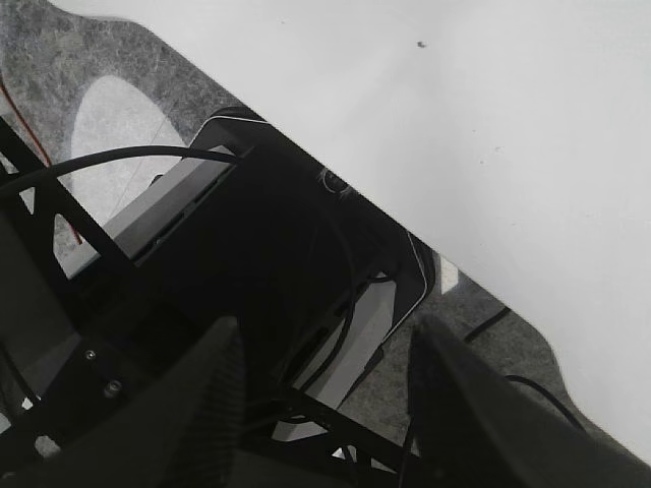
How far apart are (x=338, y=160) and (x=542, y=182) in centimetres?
11.8

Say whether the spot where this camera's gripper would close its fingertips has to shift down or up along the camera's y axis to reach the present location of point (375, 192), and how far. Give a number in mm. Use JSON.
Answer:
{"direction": "up", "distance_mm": 45}

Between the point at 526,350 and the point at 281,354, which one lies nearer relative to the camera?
the point at 281,354

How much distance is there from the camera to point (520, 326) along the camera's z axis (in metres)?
0.997

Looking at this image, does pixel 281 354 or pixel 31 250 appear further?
pixel 281 354

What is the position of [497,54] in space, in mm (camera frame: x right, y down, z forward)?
(94, -94, 276)

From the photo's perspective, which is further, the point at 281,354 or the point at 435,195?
the point at 281,354

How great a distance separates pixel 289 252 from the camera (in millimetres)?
686

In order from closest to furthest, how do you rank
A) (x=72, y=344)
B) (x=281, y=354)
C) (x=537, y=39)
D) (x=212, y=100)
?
(x=537, y=39) < (x=72, y=344) < (x=281, y=354) < (x=212, y=100)

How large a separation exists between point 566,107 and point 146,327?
33.1cm

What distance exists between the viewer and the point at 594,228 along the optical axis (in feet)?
0.934

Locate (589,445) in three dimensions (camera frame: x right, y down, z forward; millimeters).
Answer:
(35, 30, 68)

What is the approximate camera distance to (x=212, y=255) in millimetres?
610

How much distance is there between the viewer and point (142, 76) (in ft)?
3.548

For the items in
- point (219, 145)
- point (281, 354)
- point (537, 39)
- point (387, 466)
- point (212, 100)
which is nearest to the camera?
point (537, 39)

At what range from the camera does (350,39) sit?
0.947 feet

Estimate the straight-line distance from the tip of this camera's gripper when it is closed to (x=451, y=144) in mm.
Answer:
198

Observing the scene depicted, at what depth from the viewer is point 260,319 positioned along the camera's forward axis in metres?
0.587

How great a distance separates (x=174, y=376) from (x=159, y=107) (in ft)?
3.584

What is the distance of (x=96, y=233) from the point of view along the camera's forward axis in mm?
473

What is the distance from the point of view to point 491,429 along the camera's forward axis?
2.83 inches

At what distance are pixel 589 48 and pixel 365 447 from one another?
12.48 inches

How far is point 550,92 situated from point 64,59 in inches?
44.45

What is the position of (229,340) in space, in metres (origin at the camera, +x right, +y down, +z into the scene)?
(-0.020, 0.024, 0.103)

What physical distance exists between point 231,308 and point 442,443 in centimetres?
50.3

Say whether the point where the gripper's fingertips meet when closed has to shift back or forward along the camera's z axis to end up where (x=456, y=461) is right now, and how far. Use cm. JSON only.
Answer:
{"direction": "back", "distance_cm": 3.8}

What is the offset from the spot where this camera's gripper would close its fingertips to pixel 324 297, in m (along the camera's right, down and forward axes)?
(-0.002, 0.073, 0.556)
